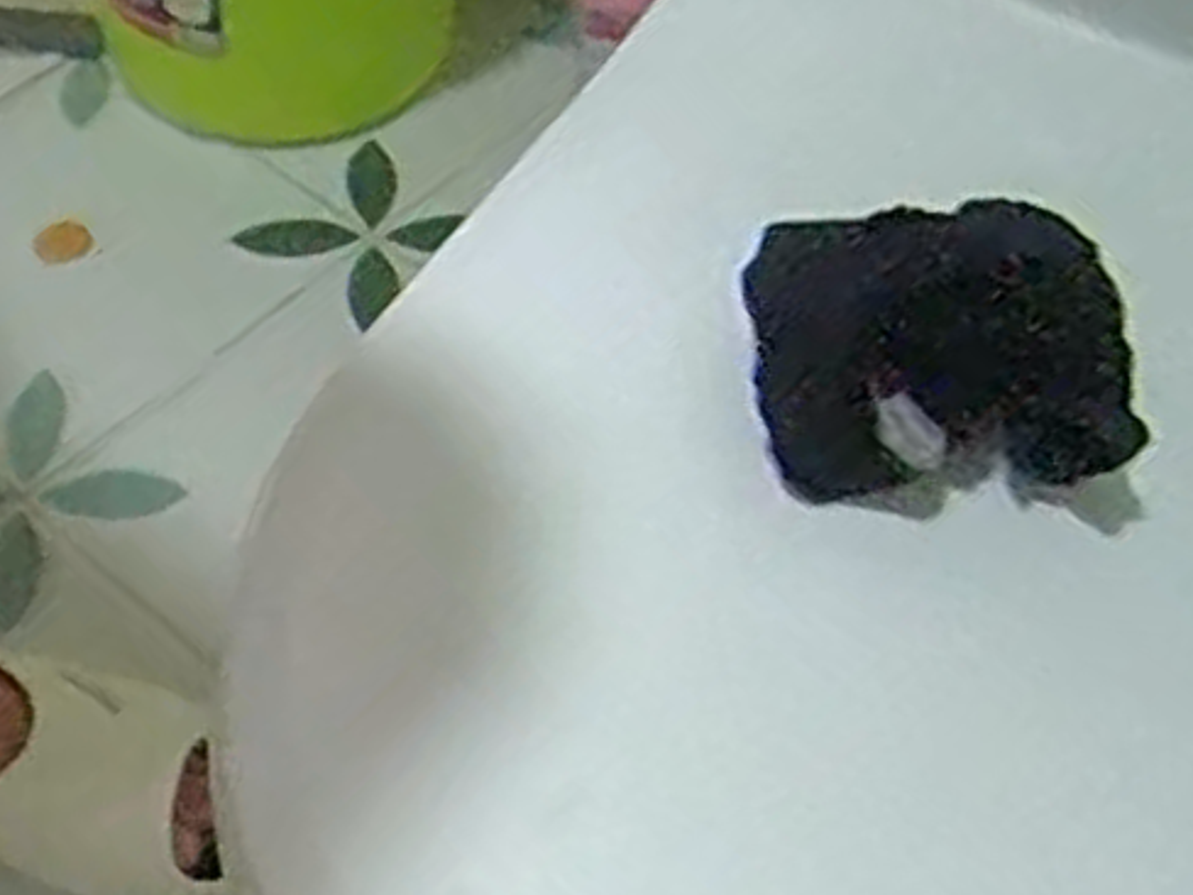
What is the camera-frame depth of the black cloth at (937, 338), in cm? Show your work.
Edges: (752, 351), (1133, 351)
Physical size across the view ≈ 10.8 cm
Apparent size = 1133 - 752 = 381 px
Focal length ≈ 1670 px
Distance = focal length · physical size / apparent size = 1670 · 10.8 / 381 = 47.3 cm
